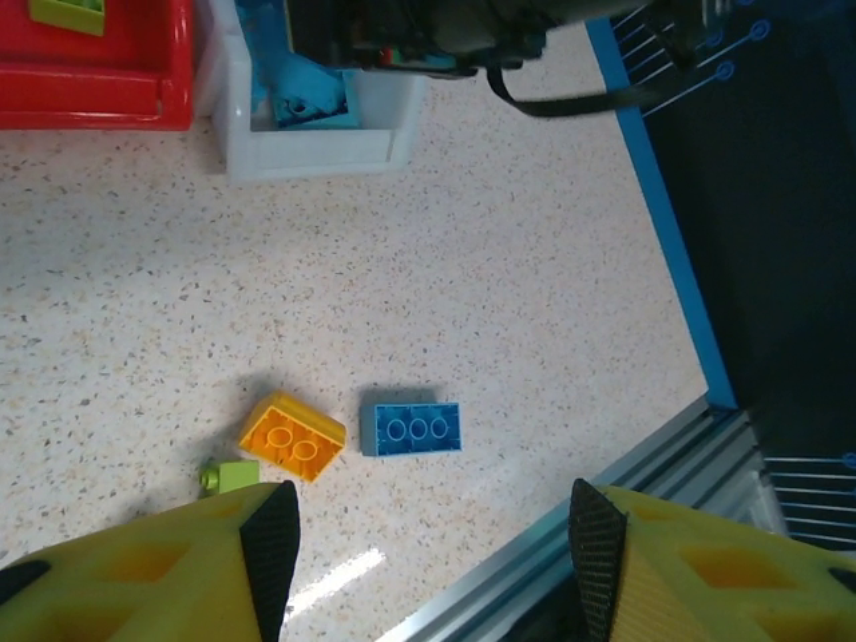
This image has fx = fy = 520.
[INFO] the small red plastic bin at column 126, row 79 offset from the jaw tips along pointing direction: 20.4 centimetres
[INFO] the lime green brick at column 230, row 475 offset from the jaw tips along pointing direction: 12.2 centimetres
[INFO] vertical error from the tool axis to the small red plastic bin at column 126, row 79, wrist view: up by 6.3 centimetres
[INFO] the lime green brick at column 230, row 475 left-right relation to gripper: left
[INFO] L/R of the small red plastic bin at column 126, row 79 w.r.t. gripper: left
